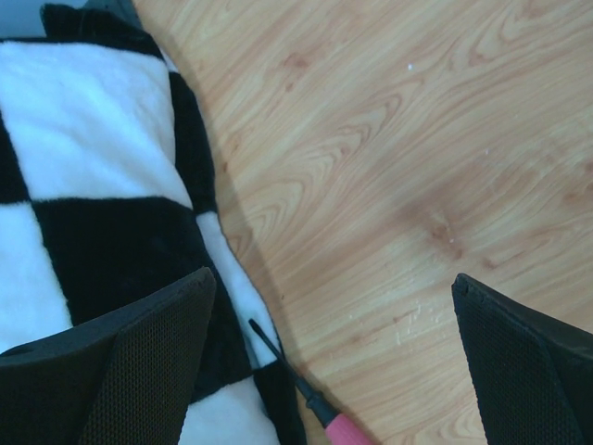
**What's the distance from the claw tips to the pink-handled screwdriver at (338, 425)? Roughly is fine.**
19 cm

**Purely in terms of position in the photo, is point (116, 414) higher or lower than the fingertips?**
lower

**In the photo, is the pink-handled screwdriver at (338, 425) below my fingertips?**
yes

